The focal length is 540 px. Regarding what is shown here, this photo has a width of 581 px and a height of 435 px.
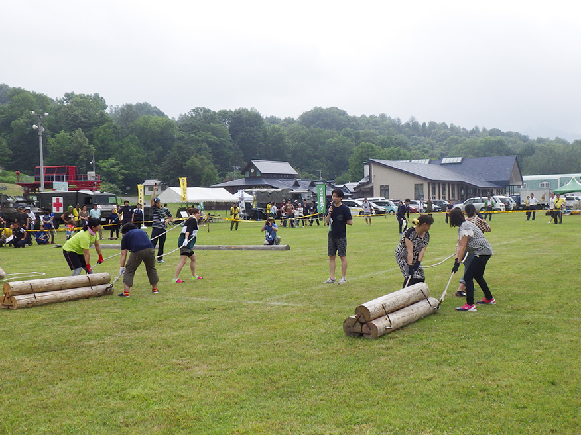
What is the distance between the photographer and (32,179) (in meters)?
77.2

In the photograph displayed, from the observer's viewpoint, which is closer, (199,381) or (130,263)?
(199,381)

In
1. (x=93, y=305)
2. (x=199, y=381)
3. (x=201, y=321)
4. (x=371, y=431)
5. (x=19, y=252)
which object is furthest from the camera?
(x=19, y=252)

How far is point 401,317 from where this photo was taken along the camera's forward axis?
703cm

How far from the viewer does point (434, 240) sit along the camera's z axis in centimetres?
2037

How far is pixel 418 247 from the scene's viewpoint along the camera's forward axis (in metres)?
8.23

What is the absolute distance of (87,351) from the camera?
6546mm

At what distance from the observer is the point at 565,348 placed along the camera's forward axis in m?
5.94

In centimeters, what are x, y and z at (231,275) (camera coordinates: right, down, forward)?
(-134, 135, 1243)

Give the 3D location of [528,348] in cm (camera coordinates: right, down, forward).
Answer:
(273, 150, 599)

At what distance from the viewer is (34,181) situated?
73.0 metres

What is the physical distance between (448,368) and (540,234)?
18.1m

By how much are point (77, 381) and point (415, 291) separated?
4.50 metres

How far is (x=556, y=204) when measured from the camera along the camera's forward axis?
1092 inches

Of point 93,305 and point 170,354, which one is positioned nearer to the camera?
point 170,354

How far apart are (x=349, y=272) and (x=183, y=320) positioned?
17.3 feet

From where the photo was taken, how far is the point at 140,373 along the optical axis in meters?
5.66

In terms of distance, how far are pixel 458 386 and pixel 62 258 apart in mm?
15135

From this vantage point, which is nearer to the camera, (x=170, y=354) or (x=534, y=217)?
(x=170, y=354)

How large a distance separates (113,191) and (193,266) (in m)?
71.2

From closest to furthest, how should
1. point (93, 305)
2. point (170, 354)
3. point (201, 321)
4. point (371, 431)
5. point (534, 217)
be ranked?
1. point (371, 431)
2. point (170, 354)
3. point (201, 321)
4. point (93, 305)
5. point (534, 217)

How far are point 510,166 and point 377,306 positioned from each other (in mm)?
68239

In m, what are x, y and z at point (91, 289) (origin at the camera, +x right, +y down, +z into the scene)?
(-3.66, 1.32, 10.11)
